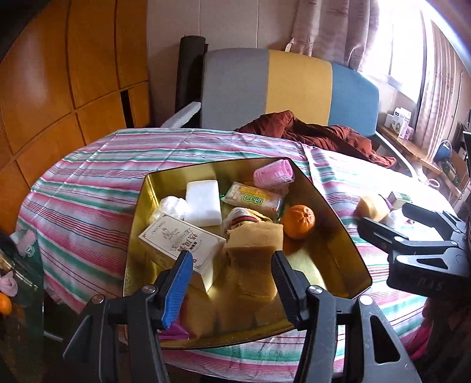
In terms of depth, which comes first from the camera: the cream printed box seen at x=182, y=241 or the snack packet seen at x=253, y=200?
the cream printed box
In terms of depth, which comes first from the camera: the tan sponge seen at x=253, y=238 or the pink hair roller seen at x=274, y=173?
the tan sponge
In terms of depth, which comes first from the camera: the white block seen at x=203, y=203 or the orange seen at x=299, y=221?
the orange
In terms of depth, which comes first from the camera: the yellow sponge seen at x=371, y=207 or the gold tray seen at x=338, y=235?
the gold tray
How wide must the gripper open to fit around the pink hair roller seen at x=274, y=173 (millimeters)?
47 millimeters
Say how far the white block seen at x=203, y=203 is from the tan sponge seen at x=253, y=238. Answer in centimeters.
14.2 centimeters
